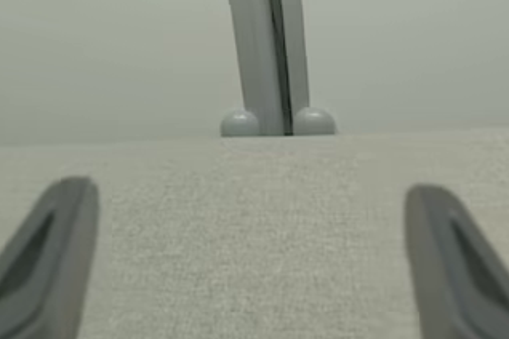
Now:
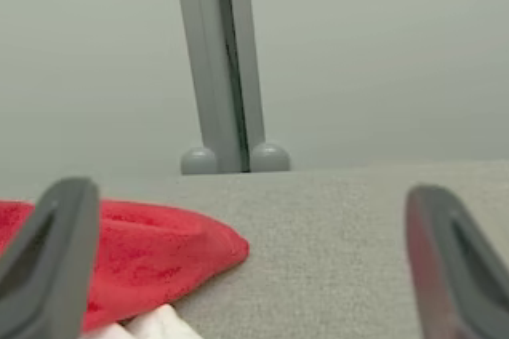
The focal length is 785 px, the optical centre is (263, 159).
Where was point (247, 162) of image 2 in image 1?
[290, 125]
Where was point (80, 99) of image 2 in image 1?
[117, 59]
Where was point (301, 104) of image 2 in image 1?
[348, 67]
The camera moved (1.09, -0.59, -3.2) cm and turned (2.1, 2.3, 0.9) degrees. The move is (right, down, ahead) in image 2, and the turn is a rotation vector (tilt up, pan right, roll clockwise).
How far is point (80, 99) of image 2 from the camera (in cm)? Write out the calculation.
Same point in image 1: (117, 59)
Lens distortion: small
Without the rotation = (117, 59) rotated by (-2.1, -2.3, -0.9) degrees = (83, 90)
Parallax in y = 90 − 99 = -9 px, too small to triangulate
Estimated depth ≈ 77.0 cm
